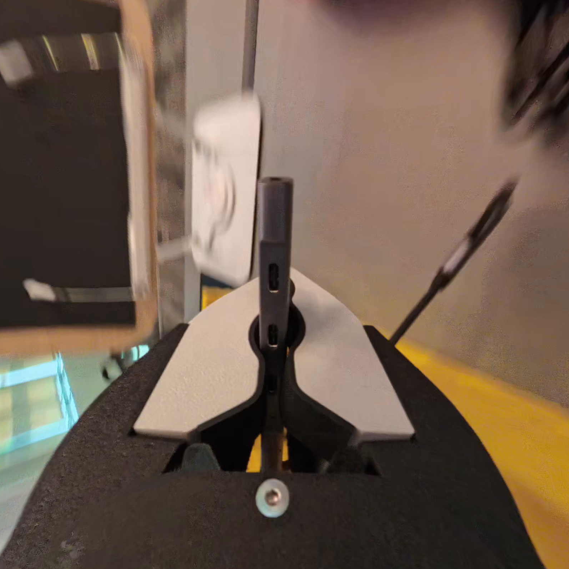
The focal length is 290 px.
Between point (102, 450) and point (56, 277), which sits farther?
point (56, 277)

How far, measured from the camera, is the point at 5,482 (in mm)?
2355

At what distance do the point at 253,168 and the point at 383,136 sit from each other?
15.7 centimetres

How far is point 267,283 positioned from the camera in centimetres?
7.8

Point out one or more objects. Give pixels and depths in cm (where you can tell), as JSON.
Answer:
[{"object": "yellow bin", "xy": [490, 436]}, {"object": "slim grey hub", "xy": [272, 221], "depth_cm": 7.1}, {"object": "plug", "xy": [474, 241], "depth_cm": 18.6}]

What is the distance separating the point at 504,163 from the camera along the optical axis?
17.9cm

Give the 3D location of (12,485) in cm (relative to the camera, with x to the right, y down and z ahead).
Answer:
(-237.8, 174.7, 236.6)

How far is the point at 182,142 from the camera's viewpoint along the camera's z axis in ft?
6.337

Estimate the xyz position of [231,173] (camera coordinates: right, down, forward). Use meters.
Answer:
(-0.069, -0.141, 0.369)

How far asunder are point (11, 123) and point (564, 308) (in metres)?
0.396

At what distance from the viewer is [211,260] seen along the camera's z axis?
1.381 feet

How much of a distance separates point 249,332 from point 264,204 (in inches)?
1.62

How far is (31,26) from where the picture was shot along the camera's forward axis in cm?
21.5

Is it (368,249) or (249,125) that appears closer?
(368,249)

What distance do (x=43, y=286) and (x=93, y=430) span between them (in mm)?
261

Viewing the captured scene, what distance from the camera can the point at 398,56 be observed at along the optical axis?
0.219m

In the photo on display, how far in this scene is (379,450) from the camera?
60 millimetres

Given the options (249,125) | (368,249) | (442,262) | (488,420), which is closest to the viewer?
(488,420)
